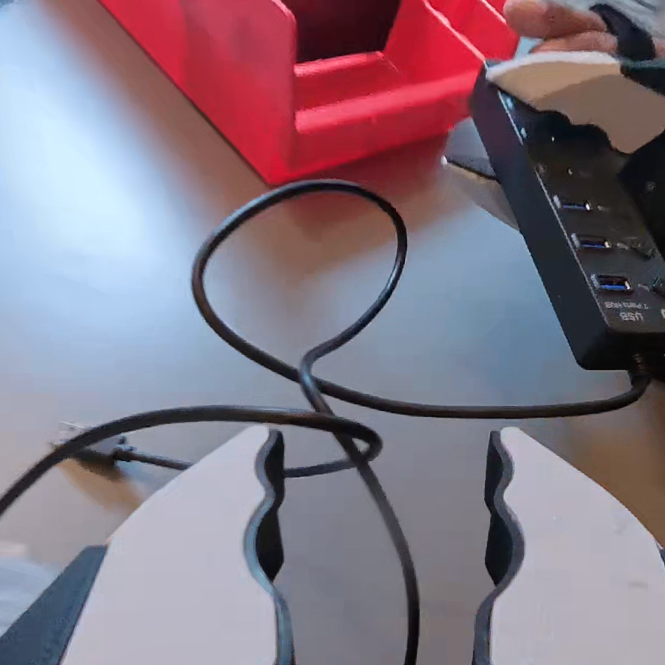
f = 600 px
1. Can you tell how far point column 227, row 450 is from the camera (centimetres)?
11.6cm
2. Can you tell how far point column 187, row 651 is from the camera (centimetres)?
6.9cm
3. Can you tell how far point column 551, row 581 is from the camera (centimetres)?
7.7cm
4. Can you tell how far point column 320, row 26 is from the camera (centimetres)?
48.8cm
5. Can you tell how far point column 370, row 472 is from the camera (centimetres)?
28.8cm
